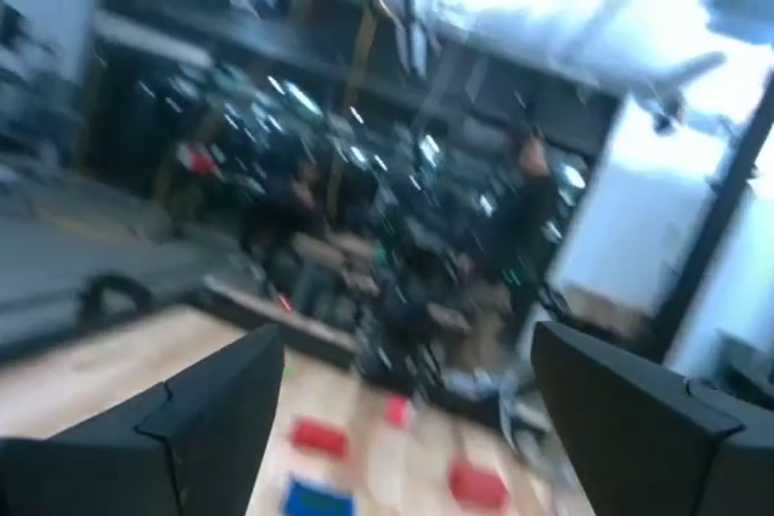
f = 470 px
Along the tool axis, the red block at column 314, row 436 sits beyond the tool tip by 31.2 centimetres.
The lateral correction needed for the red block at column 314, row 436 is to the left.
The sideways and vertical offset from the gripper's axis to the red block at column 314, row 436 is 7.5 centimetres left and 29.4 centimetres down.
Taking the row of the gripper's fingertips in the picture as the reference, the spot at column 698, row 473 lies below it.
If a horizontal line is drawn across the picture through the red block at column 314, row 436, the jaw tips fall above it.
